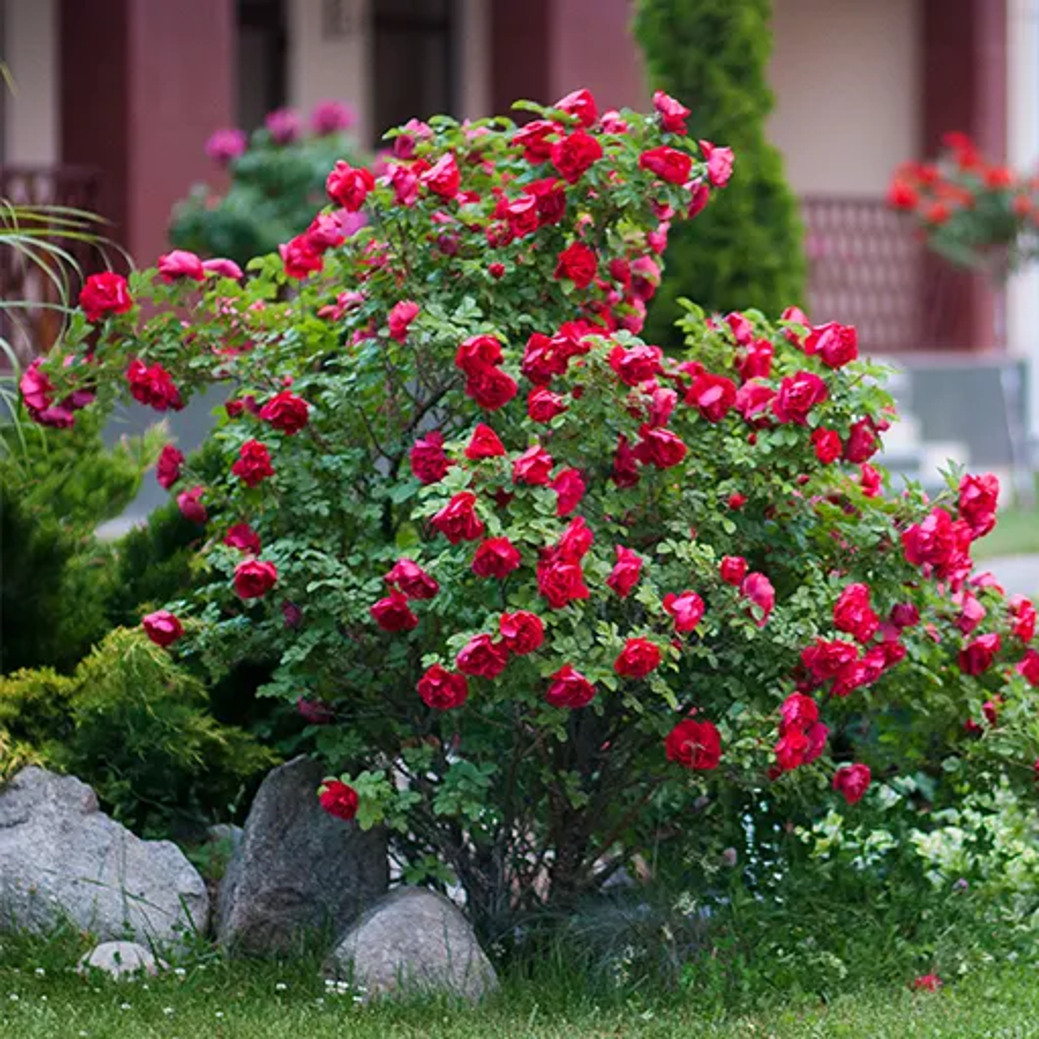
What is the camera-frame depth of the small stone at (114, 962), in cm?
949.2
